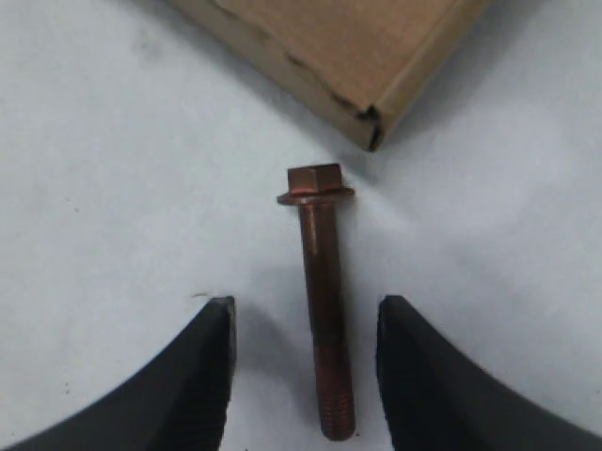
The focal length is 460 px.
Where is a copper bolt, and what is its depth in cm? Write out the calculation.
Location: (322, 310)
Opposite edges: (315, 165), (316, 393)
Size in pixels = sqrt((316 - 315)**2 + (393 - 165)**2) = 228 px
Actual size ~ 6.2 cm
Depth = focal length * actual size / size in pixels = 460 * 6.2 / 228 = 12.5 cm
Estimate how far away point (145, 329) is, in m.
0.134
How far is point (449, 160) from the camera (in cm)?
12.5
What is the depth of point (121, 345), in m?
0.135
